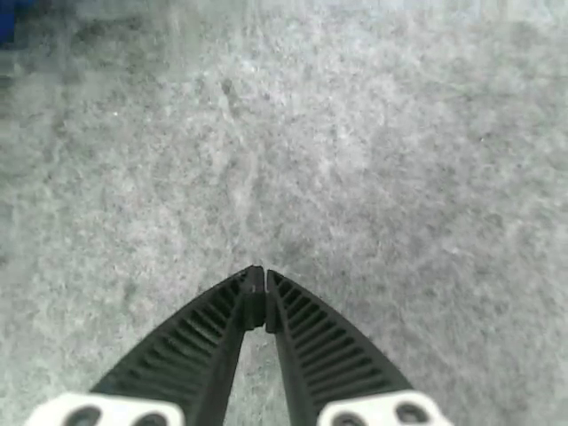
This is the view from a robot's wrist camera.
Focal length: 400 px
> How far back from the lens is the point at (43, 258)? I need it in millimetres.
I'd estimate 155 millimetres.
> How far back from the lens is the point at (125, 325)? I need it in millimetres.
I'd estimate 150 millimetres.
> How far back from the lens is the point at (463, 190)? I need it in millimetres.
I'd estimate 152 millimetres.
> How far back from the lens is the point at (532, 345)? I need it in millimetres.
I'd estimate 143 millimetres.
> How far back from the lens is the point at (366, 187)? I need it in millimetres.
I'd estimate 153 millimetres.
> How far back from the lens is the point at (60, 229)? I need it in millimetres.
I'd estimate 156 millimetres.
